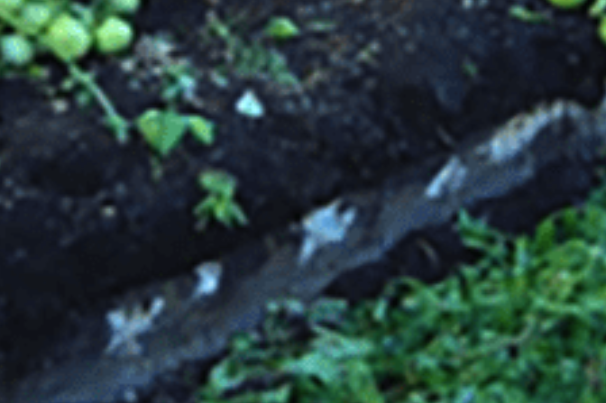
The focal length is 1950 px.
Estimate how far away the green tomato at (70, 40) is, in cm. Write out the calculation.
Edges: (50, 21), (87, 53)
True span ≈ 7.6 cm
Apparent span = √((87 - 50)² + (53 - 21)²) = 49 px
Distance from the camera = focal length · true span / apparent span = 1950 · 7.6 / 49 = 302.4 cm
